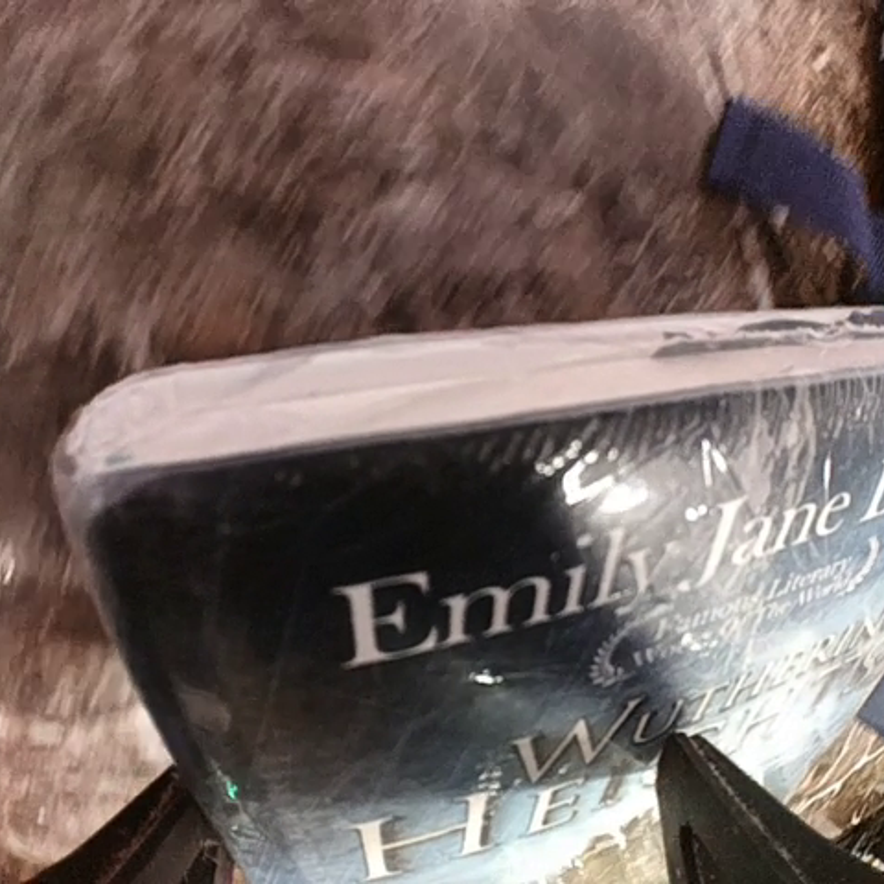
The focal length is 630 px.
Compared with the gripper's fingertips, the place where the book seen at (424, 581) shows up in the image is higher.
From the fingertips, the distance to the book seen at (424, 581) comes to 6 cm.
